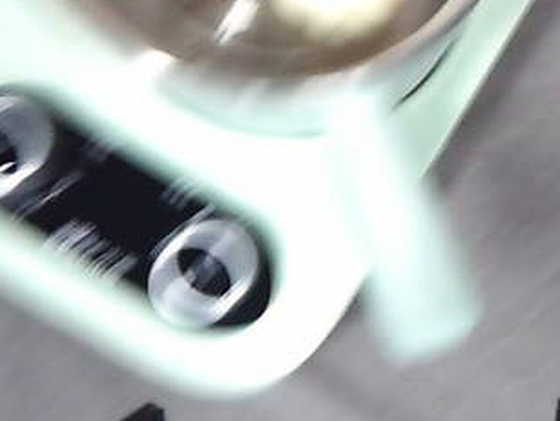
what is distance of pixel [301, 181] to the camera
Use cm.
Estimated at 31.5 centimeters.

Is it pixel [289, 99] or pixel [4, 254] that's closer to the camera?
Pixel [289, 99], I think.

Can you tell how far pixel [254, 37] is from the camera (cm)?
Close to 25.2 centimeters.

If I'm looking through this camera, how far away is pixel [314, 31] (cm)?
The depth is 25.1 centimeters.

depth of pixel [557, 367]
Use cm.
Pixel [557, 367] sits about 35.9 centimeters away.

